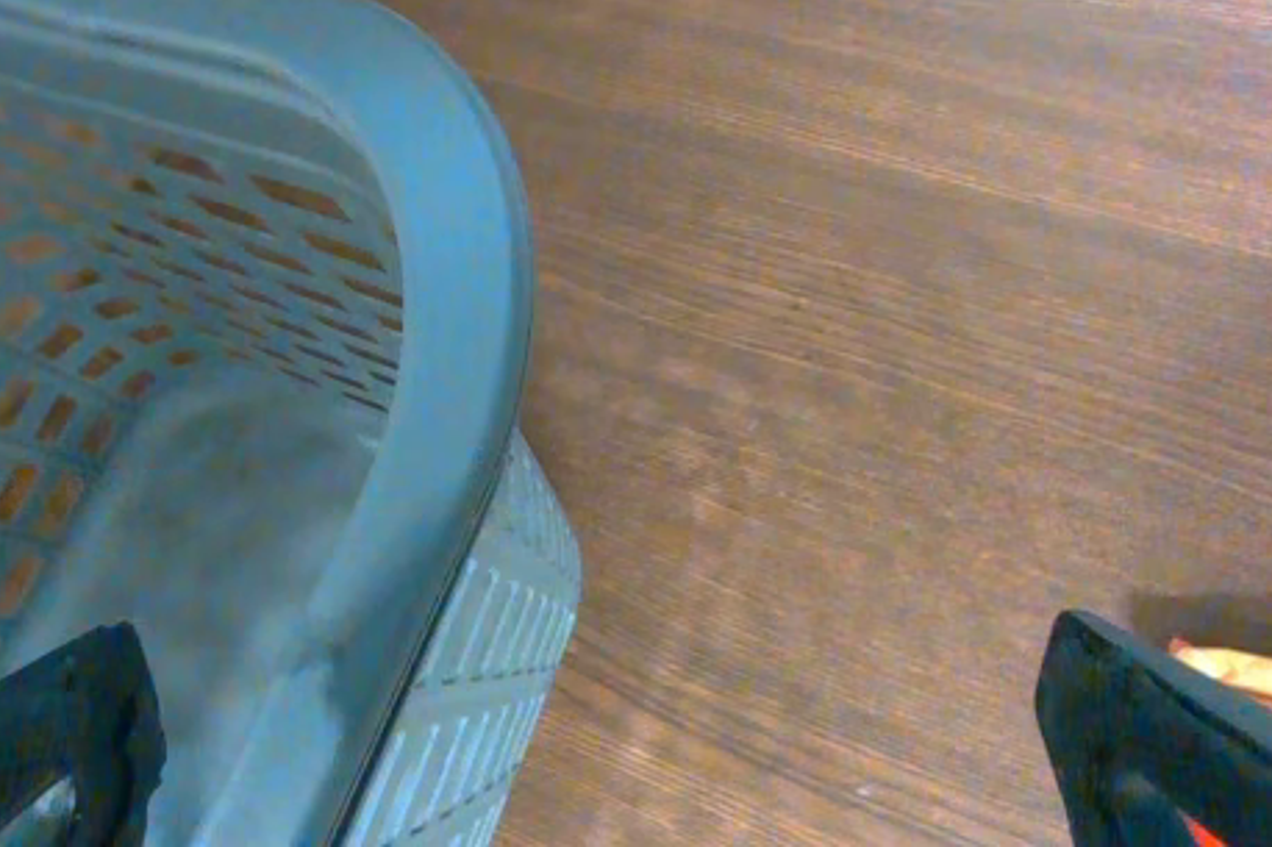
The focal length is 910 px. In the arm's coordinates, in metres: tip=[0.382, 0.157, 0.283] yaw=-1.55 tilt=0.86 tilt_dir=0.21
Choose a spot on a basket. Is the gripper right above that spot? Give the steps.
Basket: pixel (420, 265)
Where the gripper would land: (754, 704)
Offset right in the picture ≈ -0.030 m
Offset up in the picture ≈ 0.058 m
Picture right, in the arm's axes = (cos(yaw), sin(yaw)) = (cos(-1.55), sin(-1.55)) = (0.021, -1.000)
Picture up, in the arm's axes = (-sin(yaw), cos(yaw)) = (1.000, 0.021)
Move = offset right × picture right + offset up × picture up = -0.030 × (0.021, -1.000) + 0.058 × (1.000, 0.021) = (0.057, 0.031) m
Goal = tip + move = (0.382, 0.157) + (0.057, 0.031) = (0.439, 0.188) m
Distance to move = √(0.057² + 0.031²) = 0.065 m
Lined up (within 0.02 m)? 0.065 ≥ 0.02, so no
